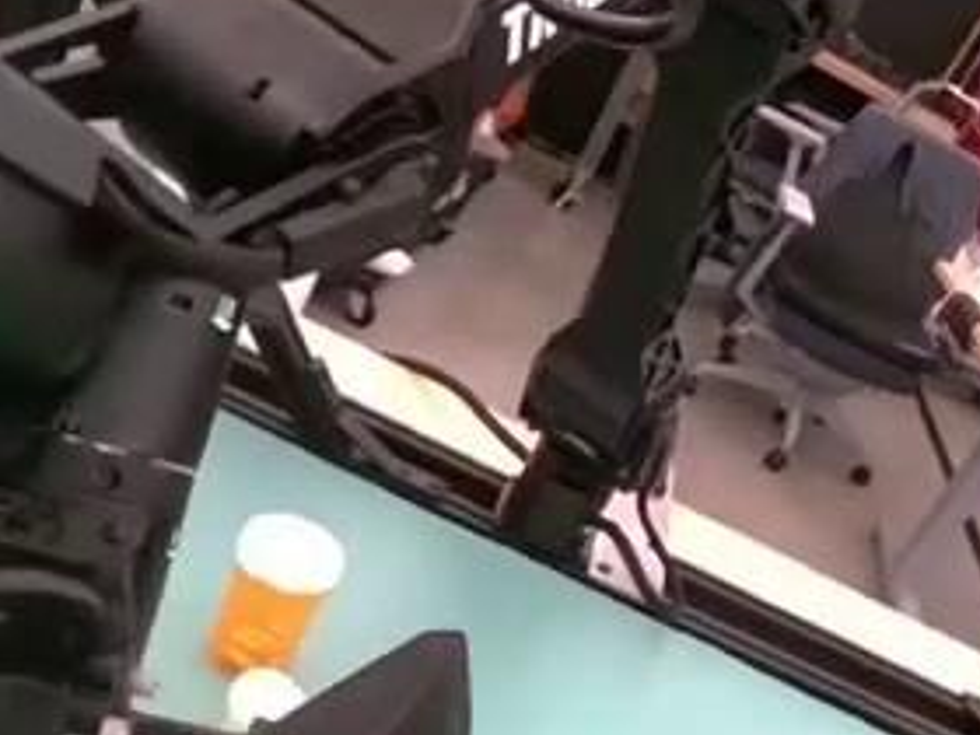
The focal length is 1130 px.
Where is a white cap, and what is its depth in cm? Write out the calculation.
Pixel: (285, 547)
Opposite edges: (236, 554), (344, 554)
Apparent size = 344 - 236 = 108 px
True size ≈ 4.7 cm
Depth = focal length * true size / apparent size = 1130 * 4.7 / 108 = 49.2 cm
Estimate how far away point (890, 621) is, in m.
0.853
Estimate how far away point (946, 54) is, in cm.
428.2
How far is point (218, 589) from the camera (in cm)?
54.2
